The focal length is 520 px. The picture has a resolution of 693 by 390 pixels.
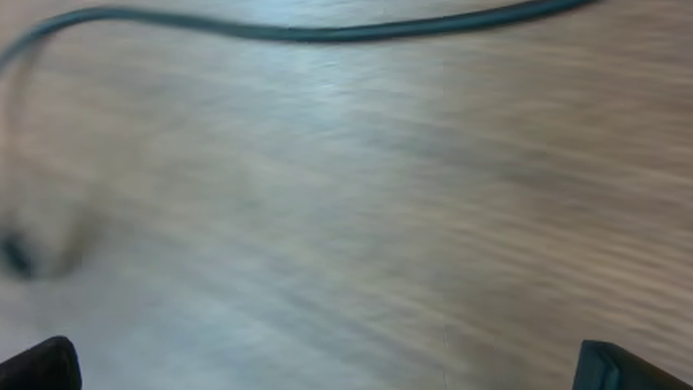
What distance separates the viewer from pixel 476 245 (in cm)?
14.1

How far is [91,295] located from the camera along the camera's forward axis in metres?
0.228

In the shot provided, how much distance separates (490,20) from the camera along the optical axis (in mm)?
131

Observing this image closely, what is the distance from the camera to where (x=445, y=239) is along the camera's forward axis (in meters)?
0.145

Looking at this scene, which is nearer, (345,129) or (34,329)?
(345,129)

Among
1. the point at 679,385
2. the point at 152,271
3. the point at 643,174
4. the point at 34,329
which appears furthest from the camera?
the point at 34,329

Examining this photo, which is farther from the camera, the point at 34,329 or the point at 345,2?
the point at 34,329

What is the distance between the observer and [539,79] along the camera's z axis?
0.420ft

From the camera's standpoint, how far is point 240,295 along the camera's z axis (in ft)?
0.605

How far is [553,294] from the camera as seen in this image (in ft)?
0.436

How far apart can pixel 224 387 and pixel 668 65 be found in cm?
17.2

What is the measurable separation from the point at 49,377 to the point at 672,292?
0.419ft

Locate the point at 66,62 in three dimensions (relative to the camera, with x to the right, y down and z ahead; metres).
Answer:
(-0.119, -0.057, 0.216)

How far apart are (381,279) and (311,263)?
0.080ft

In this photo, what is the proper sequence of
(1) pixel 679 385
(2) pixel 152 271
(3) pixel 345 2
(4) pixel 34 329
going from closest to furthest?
(1) pixel 679 385
(3) pixel 345 2
(2) pixel 152 271
(4) pixel 34 329

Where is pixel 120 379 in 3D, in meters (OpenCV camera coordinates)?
(-0.097, 0.079, 0.225)

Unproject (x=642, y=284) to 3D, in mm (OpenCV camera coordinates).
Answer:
(69, 21, 123)

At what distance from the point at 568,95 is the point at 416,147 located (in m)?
0.041

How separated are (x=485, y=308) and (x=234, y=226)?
3.47 inches

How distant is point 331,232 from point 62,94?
0.467 feet

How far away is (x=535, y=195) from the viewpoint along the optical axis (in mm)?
132

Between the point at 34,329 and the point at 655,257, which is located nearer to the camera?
the point at 655,257

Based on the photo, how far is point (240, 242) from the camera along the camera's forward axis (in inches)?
7.14
